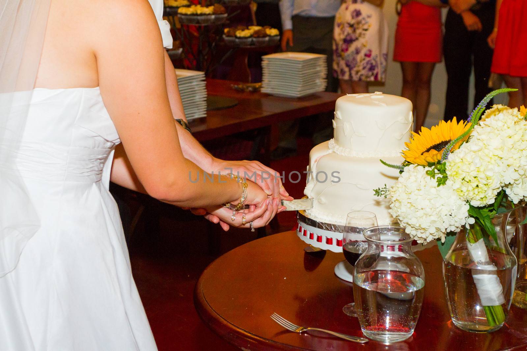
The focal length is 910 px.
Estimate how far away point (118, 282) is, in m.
1.635
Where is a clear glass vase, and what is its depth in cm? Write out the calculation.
Pixel: (481, 277)
Opposite edges: (475, 332), (491, 218)
Size in the image = sqrt((491 - 475)^2 + (332 - 218)^2) = 115 px
True size: about 19.5 cm
Distance from the camera = focal length * true size / size in the image = 910 * 19.5 / 115 = 154.3 cm
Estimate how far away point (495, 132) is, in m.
1.490
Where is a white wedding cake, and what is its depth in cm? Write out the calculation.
Pixel: (359, 157)
Opposite edges: (326, 222), (388, 94)
Size in the image = sqrt((388 - 326)^2 + (222 - 94)^2) = 142 px
True size: about 30.5 cm
Distance from the camera = focal length * true size / size in the image = 910 * 30.5 / 142 = 195.5 cm
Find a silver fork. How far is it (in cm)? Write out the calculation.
Pixel: (304, 329)
Opposite edges: (271, 317), (367, 341)
Size in the image = sqrt((367 - 271)^2 + (341 - 317)^2) = 99 px
True size: about 17.5 cm
Distance from the camera = focal length * true size / size in the image = 910 * 17.5 / 99 = 160.9 cm
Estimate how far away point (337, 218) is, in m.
1.919
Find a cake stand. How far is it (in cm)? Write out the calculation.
Pixel: (334, 240)
Opposite edges: (296, 230), (434, 243)
Size in the image = sqrt((434 - 296)^2 + (243 - 230)^2) = 139 px
True size: about 28.3 cm
Distance from the camera = focal length * true size / size in the image = 910 * 28.3 / 139 = 185.3 cm
